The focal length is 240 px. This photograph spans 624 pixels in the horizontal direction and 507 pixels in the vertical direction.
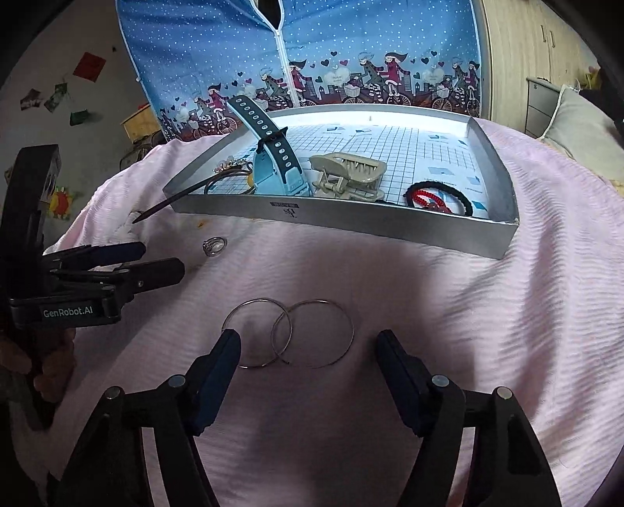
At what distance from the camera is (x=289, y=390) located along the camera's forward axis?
0.106 m

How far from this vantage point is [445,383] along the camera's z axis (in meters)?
0.066

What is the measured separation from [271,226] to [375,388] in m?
0.147

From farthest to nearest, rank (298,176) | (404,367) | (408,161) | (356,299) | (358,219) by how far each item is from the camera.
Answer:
(408,161), (298,176), (358,219), (356,299), (404,367)

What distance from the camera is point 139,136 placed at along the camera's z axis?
1.100 m

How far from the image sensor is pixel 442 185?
16.7cm

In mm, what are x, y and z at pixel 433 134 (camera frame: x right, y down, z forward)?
(169, -184, 252)

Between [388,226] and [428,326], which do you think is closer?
[428,326]

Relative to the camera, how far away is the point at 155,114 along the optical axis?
86.4 centimetres

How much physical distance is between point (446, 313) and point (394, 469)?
0.278 ft

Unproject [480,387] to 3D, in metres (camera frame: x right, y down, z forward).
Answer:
(0.083, 0.056, 0.083)

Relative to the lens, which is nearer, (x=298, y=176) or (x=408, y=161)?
(x=298, y=176)

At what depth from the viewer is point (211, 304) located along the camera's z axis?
154mm

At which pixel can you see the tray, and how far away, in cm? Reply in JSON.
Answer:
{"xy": [351, 224], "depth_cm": 16.4}

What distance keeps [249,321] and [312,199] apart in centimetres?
8.8

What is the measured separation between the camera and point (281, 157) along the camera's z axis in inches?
6.34

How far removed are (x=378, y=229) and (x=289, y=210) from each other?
0.067m

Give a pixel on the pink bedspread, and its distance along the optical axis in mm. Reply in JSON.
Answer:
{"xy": [468, 351], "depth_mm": 97}

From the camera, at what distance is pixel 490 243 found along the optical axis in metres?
0.120
